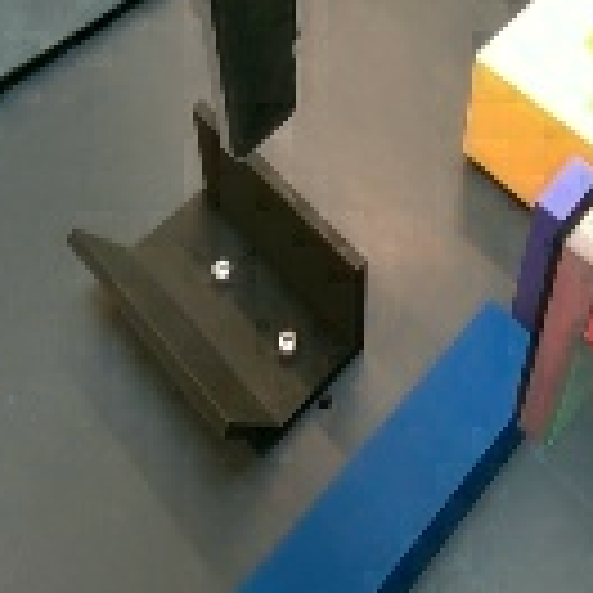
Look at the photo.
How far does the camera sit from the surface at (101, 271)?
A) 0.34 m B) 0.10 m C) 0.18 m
A
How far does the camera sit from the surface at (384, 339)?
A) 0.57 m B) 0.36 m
B
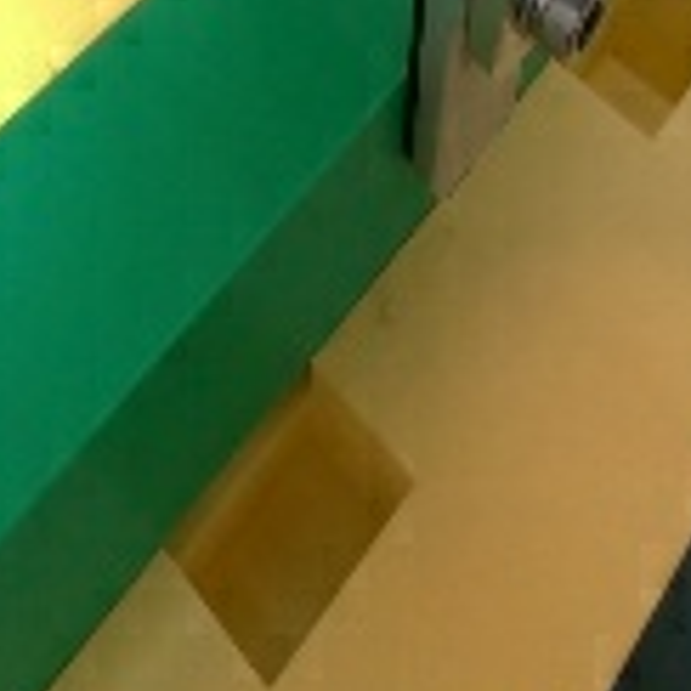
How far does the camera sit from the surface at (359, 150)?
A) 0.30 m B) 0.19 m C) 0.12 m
C
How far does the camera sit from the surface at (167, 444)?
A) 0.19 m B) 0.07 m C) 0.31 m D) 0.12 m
D
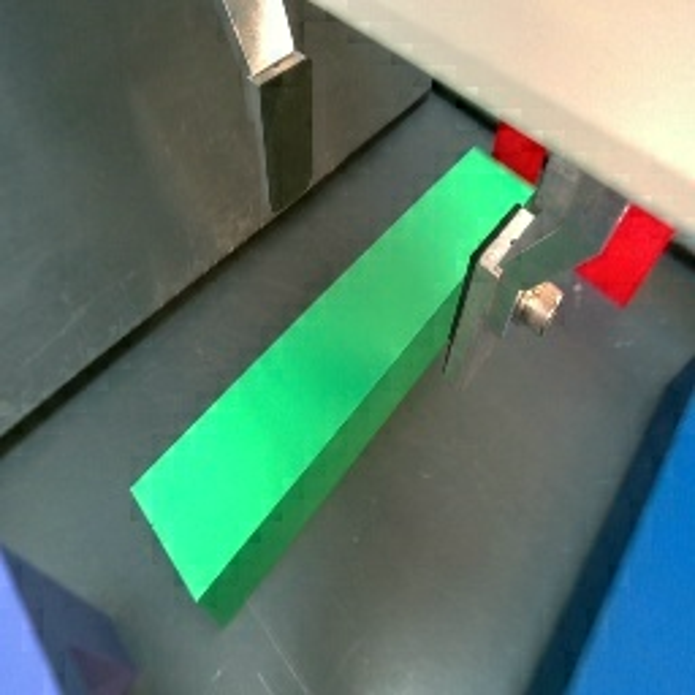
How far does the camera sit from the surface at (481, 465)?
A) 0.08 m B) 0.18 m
B
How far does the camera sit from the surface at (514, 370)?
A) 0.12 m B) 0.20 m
B
